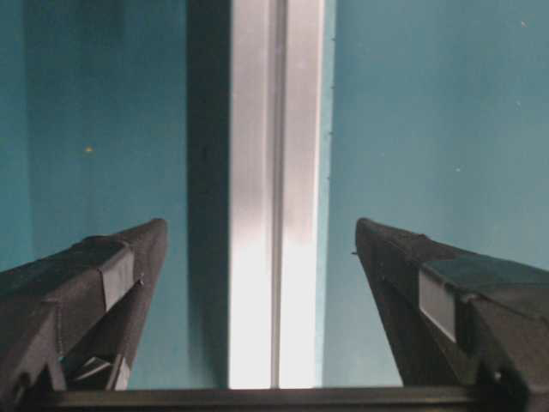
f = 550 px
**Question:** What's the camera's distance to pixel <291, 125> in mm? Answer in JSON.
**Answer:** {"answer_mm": 191}

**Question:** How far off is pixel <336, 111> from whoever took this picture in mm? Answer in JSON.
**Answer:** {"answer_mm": 239}

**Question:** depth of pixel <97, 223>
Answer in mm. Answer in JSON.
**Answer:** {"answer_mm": 246}

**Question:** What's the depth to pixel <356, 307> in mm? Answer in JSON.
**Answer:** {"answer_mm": 252}

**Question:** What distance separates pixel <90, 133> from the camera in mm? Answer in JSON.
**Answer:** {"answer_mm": 241}

